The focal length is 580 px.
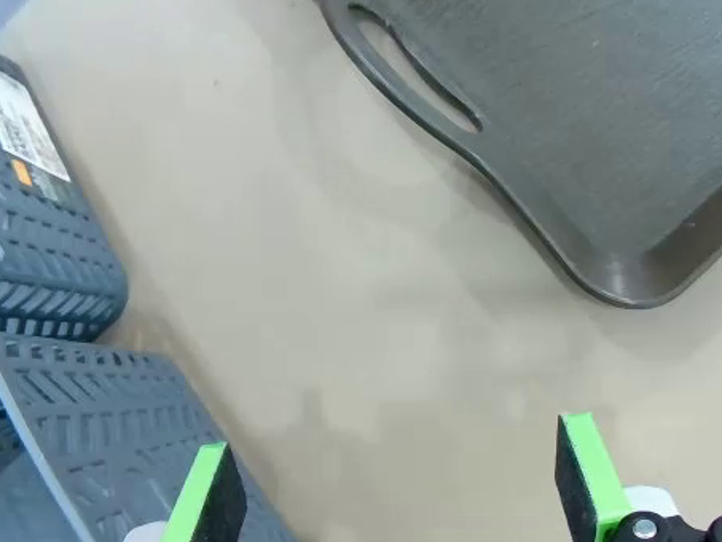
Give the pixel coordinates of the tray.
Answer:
[657, 83]

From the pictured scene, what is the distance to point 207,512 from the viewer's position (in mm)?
113

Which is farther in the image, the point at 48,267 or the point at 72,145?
the point at 72,145

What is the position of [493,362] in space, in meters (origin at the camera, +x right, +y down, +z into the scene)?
(0.056, 0.038, 0.238)

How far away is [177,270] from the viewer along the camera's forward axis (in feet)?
0.892

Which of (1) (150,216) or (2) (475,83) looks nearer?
(2) (475,83)

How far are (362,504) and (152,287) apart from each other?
14.5cm

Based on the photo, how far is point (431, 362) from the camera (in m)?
0.243

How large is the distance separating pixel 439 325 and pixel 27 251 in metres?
0.171

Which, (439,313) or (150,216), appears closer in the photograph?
(439,313)

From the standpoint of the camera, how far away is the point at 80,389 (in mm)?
177

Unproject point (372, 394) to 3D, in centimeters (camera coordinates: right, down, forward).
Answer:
(0.5, 5.3, 24.7)

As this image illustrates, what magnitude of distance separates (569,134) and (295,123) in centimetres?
12.6

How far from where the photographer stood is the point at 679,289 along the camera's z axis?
7.65 inches

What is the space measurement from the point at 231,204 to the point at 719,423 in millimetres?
246

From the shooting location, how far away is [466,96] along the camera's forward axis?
0.248 m

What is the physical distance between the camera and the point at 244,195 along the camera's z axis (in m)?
0.269

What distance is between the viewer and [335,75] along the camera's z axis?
267 millimetres
